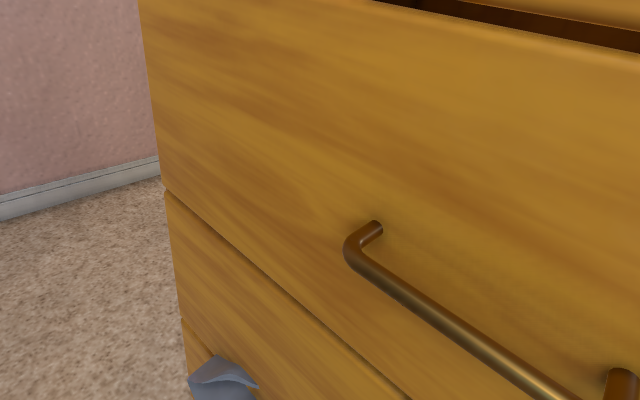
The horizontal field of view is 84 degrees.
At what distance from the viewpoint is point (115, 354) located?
776mm

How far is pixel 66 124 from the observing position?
1.091 metres

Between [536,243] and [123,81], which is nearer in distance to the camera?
[536,243]

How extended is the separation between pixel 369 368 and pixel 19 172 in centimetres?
124.4

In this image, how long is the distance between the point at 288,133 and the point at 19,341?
0.908 metres

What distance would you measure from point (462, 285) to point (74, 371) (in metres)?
0.863

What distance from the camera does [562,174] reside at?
13.0 cm

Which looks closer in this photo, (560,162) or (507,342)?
(560,162)

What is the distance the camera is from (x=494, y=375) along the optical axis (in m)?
0.180

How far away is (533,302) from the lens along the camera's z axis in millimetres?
154

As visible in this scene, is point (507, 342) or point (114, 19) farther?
point (114, 19)

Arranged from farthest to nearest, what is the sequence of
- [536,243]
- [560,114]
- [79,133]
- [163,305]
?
[79,133]
[163,305]
[536,243]
[560,114]

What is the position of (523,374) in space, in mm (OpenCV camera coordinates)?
(75, 64, 131)

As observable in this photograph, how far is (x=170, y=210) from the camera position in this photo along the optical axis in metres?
0.406

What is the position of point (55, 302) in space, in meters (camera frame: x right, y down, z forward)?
(-0.642, 0.249, 0.865)

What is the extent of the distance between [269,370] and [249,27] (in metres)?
0.319

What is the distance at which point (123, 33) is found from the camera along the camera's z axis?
1092mm

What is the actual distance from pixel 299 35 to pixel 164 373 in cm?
79.2

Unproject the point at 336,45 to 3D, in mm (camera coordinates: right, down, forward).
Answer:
(8, -77, 178)

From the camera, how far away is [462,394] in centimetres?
19.9

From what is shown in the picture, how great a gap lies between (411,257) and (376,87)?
0.295 ft

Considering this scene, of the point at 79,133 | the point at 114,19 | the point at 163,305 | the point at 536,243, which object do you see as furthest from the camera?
the point at 79,133

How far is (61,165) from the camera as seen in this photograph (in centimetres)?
113.3
